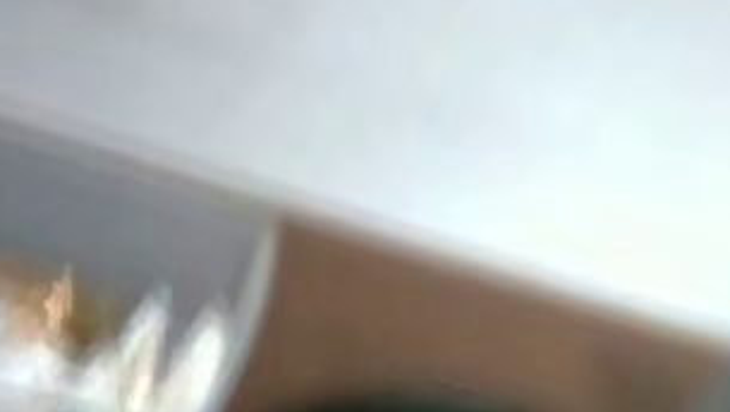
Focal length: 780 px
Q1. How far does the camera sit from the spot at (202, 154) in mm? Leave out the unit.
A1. 690

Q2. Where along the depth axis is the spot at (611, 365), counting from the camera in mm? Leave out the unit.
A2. 647

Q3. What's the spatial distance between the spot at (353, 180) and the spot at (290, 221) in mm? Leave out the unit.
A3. 65

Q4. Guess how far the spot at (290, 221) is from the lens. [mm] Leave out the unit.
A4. 681

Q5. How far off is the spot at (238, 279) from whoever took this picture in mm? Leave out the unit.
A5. 479

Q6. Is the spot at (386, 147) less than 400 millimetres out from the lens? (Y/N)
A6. N

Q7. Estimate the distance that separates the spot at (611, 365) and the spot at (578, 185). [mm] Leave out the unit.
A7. 163

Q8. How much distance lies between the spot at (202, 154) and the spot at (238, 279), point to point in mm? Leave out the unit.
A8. 236

